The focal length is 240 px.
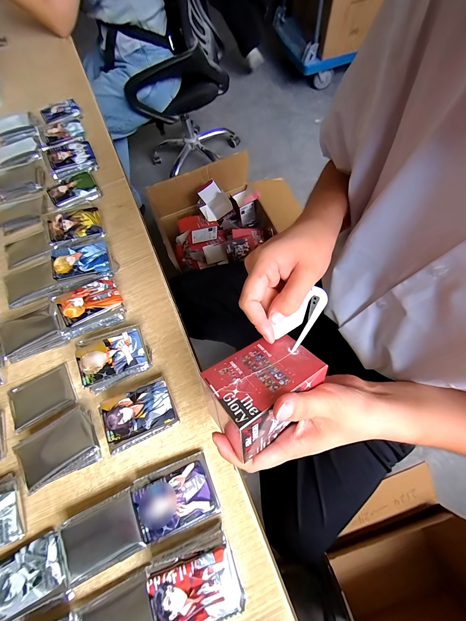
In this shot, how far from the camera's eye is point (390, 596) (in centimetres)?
69.6

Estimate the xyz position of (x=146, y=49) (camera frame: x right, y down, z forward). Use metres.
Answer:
(-0.384, -1.164, 1.090)

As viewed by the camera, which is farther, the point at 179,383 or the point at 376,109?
the point at 179,383

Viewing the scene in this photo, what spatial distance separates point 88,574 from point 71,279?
0.375 m

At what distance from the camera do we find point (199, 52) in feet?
3.541

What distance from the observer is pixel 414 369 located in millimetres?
290

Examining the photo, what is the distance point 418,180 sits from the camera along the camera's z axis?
22.6cm

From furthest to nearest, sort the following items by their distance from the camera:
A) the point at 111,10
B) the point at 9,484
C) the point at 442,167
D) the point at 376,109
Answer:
the point at 111,10 > the point at 9,484 > the point at 376,109 > the point at 442,167

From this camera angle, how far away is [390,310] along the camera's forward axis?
1.011ft

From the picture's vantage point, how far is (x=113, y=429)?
1.006 ft

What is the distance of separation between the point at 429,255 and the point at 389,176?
0.096 metres

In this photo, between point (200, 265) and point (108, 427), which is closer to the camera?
point (108, 427)

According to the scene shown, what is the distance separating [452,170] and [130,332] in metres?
0.387

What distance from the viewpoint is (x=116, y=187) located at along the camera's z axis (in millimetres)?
504

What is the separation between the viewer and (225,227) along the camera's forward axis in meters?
0.925

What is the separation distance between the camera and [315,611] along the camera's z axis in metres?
0.741

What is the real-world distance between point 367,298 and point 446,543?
0.919 m

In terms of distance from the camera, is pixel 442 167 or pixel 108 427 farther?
pixel 108 427

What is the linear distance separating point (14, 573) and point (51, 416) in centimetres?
16.5

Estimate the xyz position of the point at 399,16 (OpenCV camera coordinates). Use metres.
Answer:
(0.136, -0.240, 0.200)

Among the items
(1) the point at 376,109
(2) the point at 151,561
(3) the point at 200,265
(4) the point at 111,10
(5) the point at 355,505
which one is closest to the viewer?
(1) the point at 376,109

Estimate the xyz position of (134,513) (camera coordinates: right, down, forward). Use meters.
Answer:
(-0.115, 0.236, 0.285)

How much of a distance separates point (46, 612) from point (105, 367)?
0.877ft
